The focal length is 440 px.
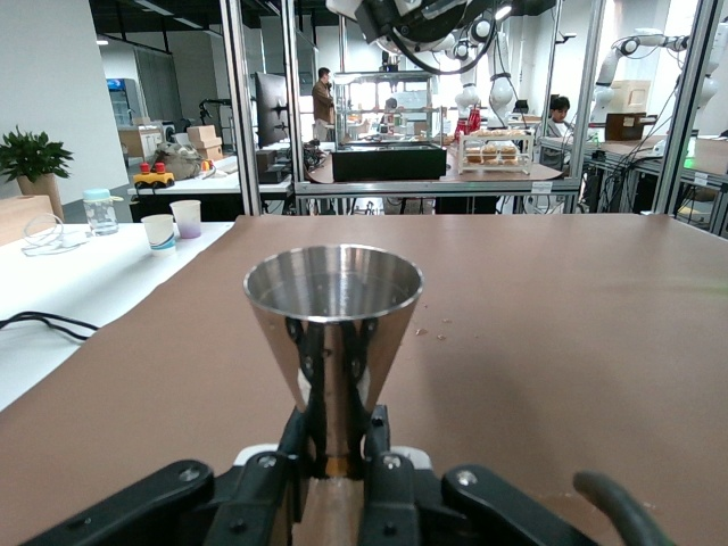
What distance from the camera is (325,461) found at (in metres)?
0.13

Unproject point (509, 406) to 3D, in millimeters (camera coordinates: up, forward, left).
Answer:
(-137, 469, -151)

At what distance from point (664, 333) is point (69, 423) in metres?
0.74

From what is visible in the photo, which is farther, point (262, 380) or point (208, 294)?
point (208, 294)

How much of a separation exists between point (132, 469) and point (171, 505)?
14.22 inches

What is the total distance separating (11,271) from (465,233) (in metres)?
1.02

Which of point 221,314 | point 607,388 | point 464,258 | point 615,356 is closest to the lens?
point 607,388

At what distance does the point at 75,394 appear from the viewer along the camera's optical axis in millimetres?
504

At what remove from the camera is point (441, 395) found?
0.49 m

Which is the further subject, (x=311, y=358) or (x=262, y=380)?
(x=262, y=380)

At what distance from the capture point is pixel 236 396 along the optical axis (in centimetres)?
49.6

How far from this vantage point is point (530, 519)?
9.4cm

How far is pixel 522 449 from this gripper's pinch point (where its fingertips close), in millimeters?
307

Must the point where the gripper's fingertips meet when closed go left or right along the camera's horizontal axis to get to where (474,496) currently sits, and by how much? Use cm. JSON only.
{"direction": "right", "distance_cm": 3.5}

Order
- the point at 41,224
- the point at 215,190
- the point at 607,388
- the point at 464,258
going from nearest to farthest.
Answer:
the point at 607,388 → the point at 464,258 → the point at 41,224 → the point at 215,190

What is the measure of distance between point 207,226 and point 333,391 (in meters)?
1.23

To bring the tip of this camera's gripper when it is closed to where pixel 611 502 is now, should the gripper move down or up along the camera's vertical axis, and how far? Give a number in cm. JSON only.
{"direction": "down", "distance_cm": 10.4}

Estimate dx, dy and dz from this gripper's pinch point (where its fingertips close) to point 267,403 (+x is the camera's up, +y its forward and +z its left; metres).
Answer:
(-0.075, 0.319, 0.099)

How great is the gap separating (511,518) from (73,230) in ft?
4.73

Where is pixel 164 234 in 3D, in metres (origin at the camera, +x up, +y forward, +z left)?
(0.099, 1.009, 0.467)

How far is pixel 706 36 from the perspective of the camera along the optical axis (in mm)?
1058

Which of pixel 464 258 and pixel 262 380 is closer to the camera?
pixel 262 380

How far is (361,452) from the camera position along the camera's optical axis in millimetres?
132

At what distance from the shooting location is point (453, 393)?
49.3cm

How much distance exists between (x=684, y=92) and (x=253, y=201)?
1.17m

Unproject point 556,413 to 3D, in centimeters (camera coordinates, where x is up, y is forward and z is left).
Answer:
(-14.1, 45.6, -19.7)

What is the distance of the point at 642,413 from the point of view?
453mm
